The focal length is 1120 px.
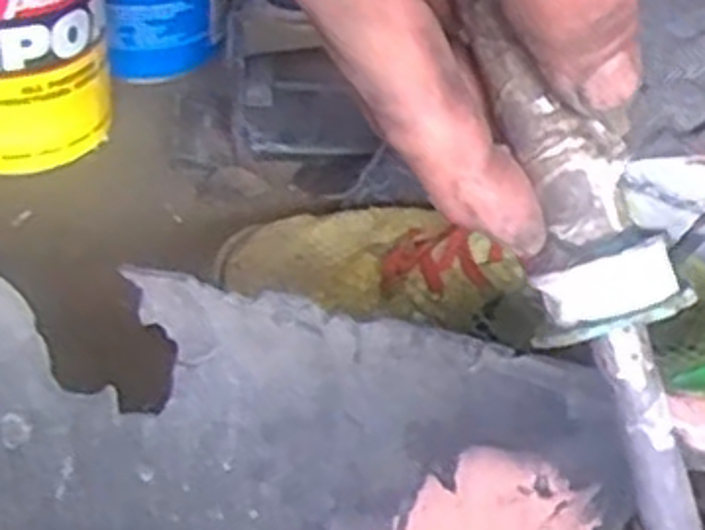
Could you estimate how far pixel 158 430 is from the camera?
1.084ft

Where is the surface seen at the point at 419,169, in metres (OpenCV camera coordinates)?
(0.013, -0.019, 0.220)

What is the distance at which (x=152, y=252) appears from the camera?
54.0 cm

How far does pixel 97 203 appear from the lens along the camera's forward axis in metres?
0.558

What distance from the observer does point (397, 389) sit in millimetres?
297

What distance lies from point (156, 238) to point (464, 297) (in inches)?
6.87

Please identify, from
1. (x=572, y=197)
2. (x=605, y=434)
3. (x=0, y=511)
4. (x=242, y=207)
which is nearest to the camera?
(x=572, y=197)

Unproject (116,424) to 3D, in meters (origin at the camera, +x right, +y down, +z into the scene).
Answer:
(-0.070, 0.048, 0.337)

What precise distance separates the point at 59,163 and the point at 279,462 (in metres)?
0.316

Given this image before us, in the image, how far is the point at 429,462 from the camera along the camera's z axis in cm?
29.1

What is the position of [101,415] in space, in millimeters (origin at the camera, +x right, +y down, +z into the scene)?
(-76, 45, 340)

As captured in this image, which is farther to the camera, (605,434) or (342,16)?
(605,434)

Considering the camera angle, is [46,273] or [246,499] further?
[46,273]

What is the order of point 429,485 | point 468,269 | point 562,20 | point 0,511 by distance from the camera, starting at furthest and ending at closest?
point 468,269 → point 0,511 → point 429,485 → point 562,20

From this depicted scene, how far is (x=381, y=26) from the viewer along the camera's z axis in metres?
0.206

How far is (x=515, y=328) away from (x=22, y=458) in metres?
0.193

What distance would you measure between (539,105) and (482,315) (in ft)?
0.733

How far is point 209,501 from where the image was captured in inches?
12.70

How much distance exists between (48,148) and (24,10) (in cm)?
8.1

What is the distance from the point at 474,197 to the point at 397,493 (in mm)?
104

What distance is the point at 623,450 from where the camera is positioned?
0.261m

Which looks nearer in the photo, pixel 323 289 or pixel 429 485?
pixel 429 485

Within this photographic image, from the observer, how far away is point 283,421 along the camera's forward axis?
0.315m
